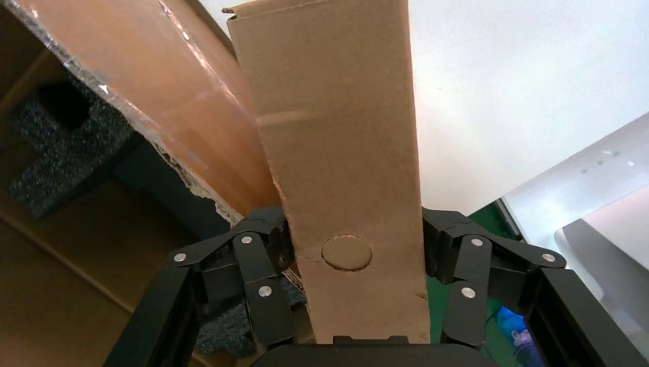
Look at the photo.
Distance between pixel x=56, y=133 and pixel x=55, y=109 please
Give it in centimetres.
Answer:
Roughly 2.4 centimetres
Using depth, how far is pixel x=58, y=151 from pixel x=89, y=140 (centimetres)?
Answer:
Roughly 3.6 centimetres
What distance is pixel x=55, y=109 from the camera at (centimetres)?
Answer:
Roughly 32.5 centimetres
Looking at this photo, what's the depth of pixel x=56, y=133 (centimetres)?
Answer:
Roughly 32.4 centimetres
